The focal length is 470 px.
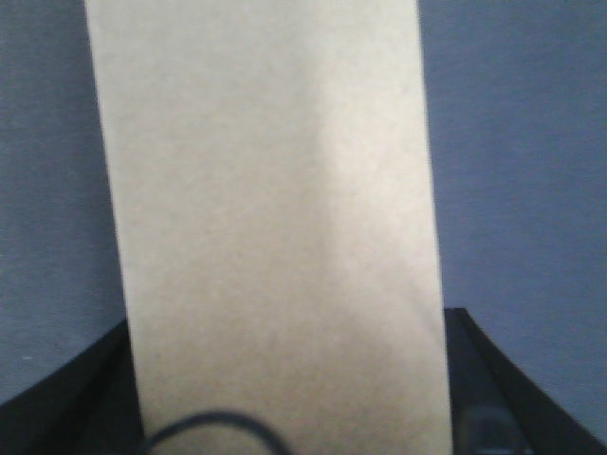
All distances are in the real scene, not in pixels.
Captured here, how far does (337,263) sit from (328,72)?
0.033 m

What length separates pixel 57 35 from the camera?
0.237 m

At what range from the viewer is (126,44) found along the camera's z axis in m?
0.079

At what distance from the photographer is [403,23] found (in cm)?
8.0

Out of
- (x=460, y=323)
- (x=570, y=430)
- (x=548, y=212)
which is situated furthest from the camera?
(x=548, y=212)

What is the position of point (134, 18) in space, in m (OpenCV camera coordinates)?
(-0.026, -0.031, 0.079)

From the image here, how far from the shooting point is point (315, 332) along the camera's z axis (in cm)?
8.2

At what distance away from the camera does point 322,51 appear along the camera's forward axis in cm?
7.9

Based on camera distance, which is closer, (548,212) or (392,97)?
(392,97)

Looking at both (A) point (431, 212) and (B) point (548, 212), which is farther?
(B) point (548, 212)

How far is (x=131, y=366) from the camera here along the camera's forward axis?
0.093m

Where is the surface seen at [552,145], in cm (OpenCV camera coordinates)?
(13.9, -3.3, 25.4)

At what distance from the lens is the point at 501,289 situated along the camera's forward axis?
25.7 cm

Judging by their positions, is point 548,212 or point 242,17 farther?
point 548,212

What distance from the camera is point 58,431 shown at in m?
0.067

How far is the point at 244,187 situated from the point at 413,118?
3.2cm

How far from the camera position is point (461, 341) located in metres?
0.093

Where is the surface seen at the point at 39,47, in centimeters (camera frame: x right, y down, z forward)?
(-12.6, -7.9, 23.6)

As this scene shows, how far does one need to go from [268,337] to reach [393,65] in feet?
0.169

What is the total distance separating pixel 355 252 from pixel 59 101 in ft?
0.690

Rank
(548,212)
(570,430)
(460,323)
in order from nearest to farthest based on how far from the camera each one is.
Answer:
(570,430) → (460,323) → (548,212)

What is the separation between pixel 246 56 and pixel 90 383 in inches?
2.40

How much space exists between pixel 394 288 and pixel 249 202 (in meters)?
0.029
